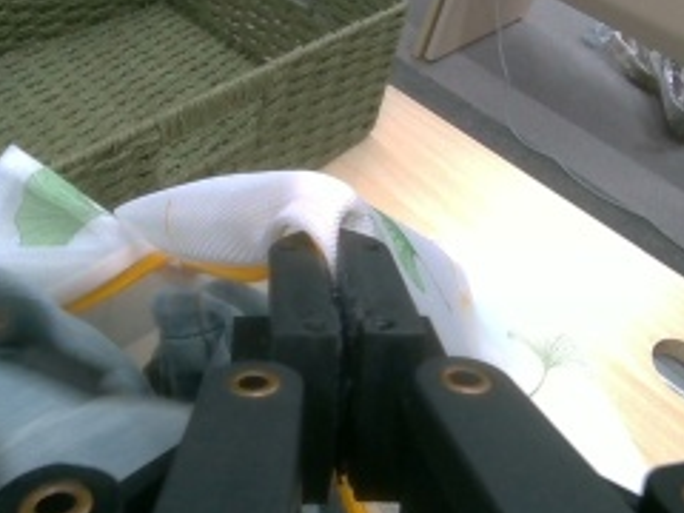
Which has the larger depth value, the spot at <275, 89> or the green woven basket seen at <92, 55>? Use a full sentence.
Comparing the spot at <275, 89> with the green woven basket seen at <92, 55>, the object at greater depth is the green woven basket seen at <92, 55>.
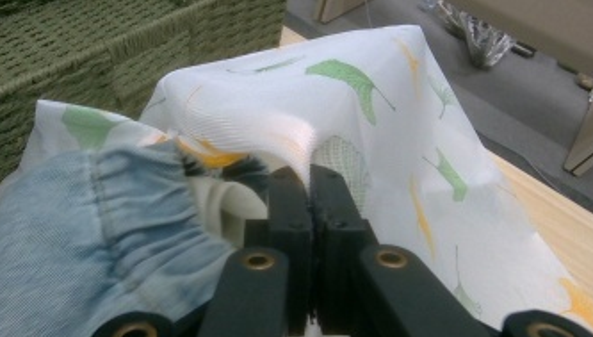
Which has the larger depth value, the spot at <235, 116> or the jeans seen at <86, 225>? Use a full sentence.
Comparing the spot at <235, 116> with the jeans seen at <86, 225>, the object at greater depth is the spot at <235, 116>.
